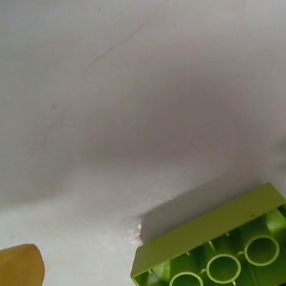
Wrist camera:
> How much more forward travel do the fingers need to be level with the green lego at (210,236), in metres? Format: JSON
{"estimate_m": 0.010}
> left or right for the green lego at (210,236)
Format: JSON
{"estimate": "right"}
